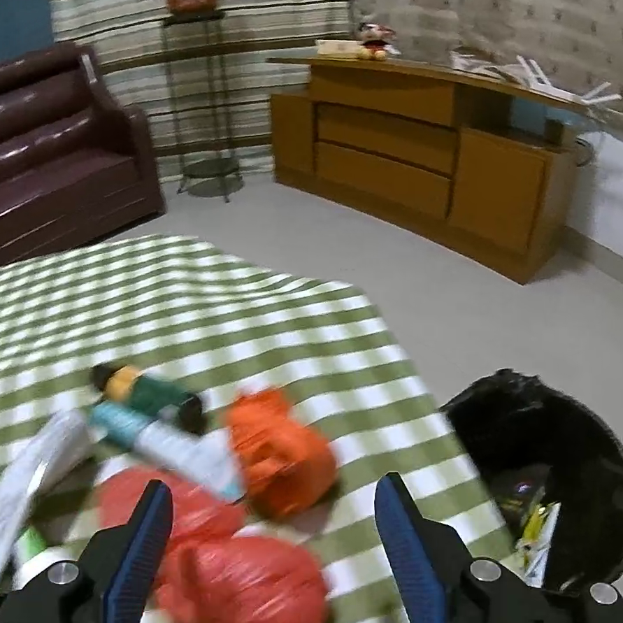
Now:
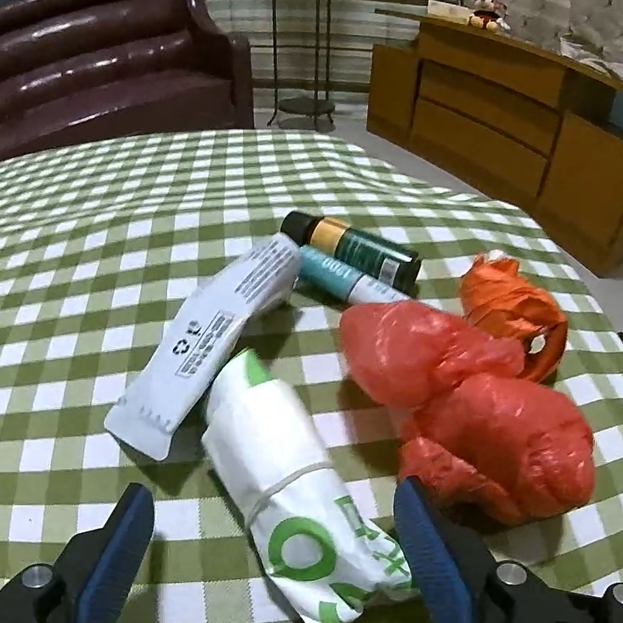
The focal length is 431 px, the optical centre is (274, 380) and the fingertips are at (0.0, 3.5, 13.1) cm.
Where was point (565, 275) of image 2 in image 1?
[383, 359]
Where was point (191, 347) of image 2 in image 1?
[3, 518]
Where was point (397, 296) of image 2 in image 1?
[177, 441]
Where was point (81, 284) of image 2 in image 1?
out of view
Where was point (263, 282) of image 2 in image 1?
[48, 459]
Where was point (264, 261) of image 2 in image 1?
[53, 435]
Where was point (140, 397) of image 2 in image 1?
out of view
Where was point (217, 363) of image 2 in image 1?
[15, 534]
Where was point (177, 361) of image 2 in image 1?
out of view
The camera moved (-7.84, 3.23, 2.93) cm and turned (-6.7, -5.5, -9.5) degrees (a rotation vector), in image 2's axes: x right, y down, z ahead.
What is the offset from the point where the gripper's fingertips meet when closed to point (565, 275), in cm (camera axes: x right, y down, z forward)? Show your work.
Match in image 1: (383, 359)
Lens distortion: too large to triangulate
Depth by eye ≈ 19.2 cm
Right of the camera ≈ 16.0 cm
Down from the camera ≈ -5.8 cm
From the fingertips = (right, down, depth) − fingertips = (16.0, -5.8, 19.2) − (0.0, 3.5, 13.1) = (16.0, -9.3, 6.1) cm
Between the fingers? no
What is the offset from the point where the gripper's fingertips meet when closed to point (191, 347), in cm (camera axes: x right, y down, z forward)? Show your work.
Match in image 1: (3, 518)
Lens distortion: too large to triangulate
Depth by eye ≈ 14.1 cm
Right of the camera = (x − centre x) × depth / focal length = (191 − 274) × 14.1 / 431 = -2.7 cm
Down from the camera = (y − centre y) × depth / focal length = (347 − 380) × 14.1 / 431 = -1.1 cm
From the fingertips = (right, down, depth) − fingertips = (-2.7, -1.1, 14.1) − (0.0, 3.5, 13.1) = (-2.7, -4.6, 1.0) cm
Between the fingers? no
